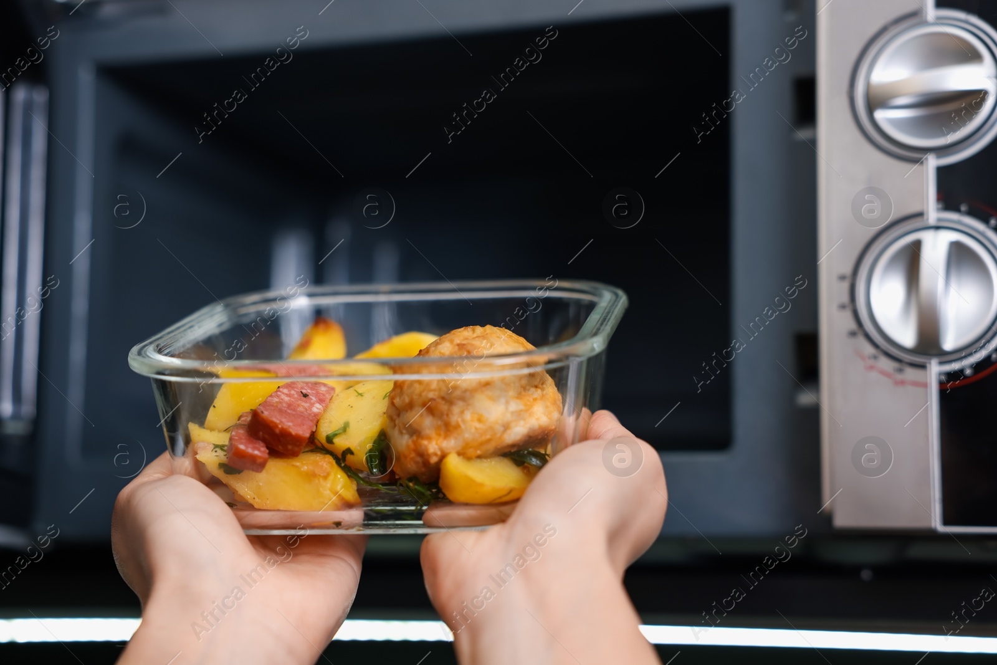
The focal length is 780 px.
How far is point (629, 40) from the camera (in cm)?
40.1
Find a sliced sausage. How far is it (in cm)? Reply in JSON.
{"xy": [290, 416], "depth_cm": 26.6}
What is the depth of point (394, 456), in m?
0.267
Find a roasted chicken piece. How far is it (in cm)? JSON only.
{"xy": [470, 404], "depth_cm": 25.9}
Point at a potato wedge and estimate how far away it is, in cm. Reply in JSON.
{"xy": [286, 482], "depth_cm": 27.2}
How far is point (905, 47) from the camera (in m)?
0.353
